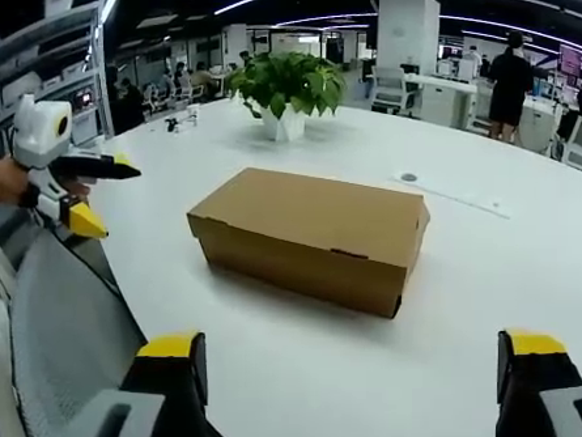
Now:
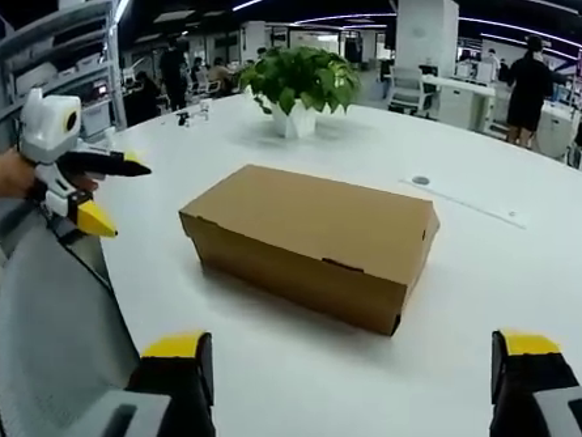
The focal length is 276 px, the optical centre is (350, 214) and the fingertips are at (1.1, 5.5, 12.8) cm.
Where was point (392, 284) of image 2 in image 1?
[394, 268]
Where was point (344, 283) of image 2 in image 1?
[349, 271]
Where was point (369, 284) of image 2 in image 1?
[373, 270]
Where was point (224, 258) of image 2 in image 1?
[231, 255]
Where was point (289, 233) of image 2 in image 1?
[296, 229]
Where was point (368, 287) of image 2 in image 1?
[371, 273]
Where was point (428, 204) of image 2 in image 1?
[419, 198]
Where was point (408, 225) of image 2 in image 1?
[401, 218]
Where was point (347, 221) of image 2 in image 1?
[347, 216]
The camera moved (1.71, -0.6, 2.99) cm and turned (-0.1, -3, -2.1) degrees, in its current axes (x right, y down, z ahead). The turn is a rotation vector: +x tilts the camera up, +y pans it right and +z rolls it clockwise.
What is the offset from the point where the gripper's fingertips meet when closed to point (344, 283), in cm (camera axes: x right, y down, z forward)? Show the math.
Match in image 1: (349, 271)
Lens distortion: small
Corrected for the turn = (349, 271) rotated by (0.1, 3, 2.1) degrees = (361, 271)
Shift in x = 361 - 344 = 17 px
Pixels from centre = 361 - 350 = 11 px
Depth = (focal length * move right - pixels from centre * move ahead) / shift = (276 * 1.71 - 11 * 2.99) / 17 = (471.96 - 32.89) / 17 = 439.07 / 17 = 25.8 cm
Right of the camera = (x - centre x) * depth / focal length = (344 - 350) * 25.8 / 276 = -0.6 cm
Down from the camera = (y - centre y) * depth / focal length = (283 - 214) * 25.8 / 276 = 6.5 cm
Offset = (right, down, depth) - fingertips = (-0.6, 6.5, 25.8) - (1.1, 5.5, 12.8) = (-1.7, 1.0, 13.0) cm
Would closing now pinch that exact spot? no
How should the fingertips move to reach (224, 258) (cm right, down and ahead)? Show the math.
Match in image 1: (231, 255)
Lens distortion: too large to triangulate
Depth by eye ≈ 32.7 cm
Right of the camera ≈ -16.2 cm
Down from the camera ≈ 5.6 cm
Offset = (right, down, depth) - fingertips = (-16.2, 5.6, 32.7) - (1.1, 5.5, 12.8) = (-17.3, 0.1, 19.9) cm
Would closing now pinch that exact spot? no
